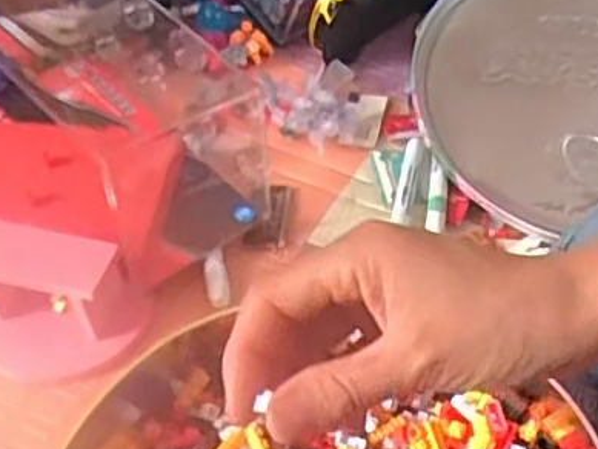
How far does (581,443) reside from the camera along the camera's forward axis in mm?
395

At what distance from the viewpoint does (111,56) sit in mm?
656

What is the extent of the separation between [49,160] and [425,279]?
0.353 m

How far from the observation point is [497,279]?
26.9cm

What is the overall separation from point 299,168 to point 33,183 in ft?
0.534

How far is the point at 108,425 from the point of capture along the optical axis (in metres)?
0.423

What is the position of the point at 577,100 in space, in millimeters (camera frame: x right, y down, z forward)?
(195, -87, 603)

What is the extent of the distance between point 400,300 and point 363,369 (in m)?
0.024

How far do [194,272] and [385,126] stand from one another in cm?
18.1

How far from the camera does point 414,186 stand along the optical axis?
0.573m

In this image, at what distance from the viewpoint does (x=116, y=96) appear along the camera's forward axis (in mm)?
631

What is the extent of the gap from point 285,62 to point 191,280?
0.228 m

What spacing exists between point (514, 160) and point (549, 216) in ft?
0.142

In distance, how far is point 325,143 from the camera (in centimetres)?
60.9

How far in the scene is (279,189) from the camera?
586 millimetres

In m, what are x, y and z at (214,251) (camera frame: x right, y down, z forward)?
(-0.048, 0.017, 0.537)

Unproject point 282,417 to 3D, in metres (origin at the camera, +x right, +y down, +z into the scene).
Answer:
(-0.005, 0.059, 0.271)

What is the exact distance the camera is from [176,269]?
520 millimetres
